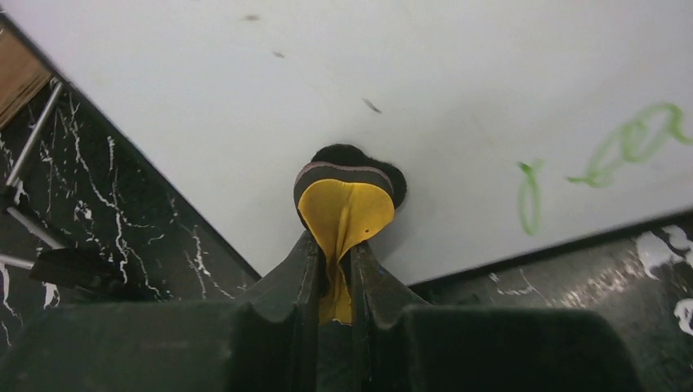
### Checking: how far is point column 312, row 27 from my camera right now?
Its depth is about 10.8 cm.

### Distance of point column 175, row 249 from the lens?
It's about 23.2 cm away.

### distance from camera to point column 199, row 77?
About 12.7 cm from the camera.

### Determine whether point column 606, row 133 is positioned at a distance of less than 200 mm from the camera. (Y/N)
Y

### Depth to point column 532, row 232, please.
It's about 12.8 cm away.

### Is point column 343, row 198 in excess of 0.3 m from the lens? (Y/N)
N

